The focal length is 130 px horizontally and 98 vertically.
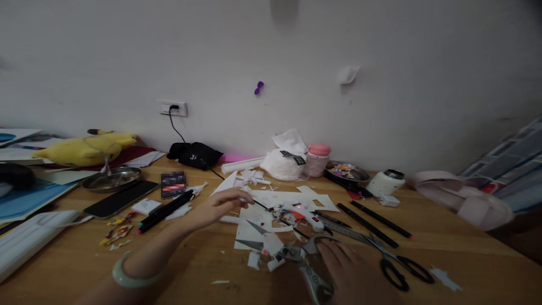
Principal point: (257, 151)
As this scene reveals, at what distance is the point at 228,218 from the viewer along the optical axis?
1.148ft

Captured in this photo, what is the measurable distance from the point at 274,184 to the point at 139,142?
0.673 metres

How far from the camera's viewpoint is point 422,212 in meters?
0.437

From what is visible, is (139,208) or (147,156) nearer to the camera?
(139,208)

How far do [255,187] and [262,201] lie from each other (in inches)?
2.73

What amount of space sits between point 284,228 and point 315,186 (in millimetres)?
257

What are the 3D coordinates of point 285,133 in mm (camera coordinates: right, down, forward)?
(123, -106, 586)

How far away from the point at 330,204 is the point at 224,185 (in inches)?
13.66

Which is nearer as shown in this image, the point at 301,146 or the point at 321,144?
the point at 321,144

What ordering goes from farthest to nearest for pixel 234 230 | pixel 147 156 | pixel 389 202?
1. pixel 147 156
2. pixel 389 202
3. pixel 234 230

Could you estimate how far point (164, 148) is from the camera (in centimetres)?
65.8

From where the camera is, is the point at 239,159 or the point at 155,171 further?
the point at 239,159

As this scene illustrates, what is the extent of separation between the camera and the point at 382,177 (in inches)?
18.24

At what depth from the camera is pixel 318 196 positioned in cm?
45.6

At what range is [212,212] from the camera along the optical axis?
0.209 meters

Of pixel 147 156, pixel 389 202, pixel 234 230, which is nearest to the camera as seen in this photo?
pixel 234 230

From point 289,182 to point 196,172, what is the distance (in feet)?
1.203

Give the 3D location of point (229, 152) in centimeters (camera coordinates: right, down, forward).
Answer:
(-13.1, -0.1, 64.0)

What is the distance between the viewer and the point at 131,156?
593 mm

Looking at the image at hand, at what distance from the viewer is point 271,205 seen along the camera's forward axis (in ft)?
1.322

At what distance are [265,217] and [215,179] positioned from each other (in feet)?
0.828

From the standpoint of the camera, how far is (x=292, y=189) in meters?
0.481

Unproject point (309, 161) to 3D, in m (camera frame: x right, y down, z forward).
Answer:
(0.199, 0.045, 0.513)
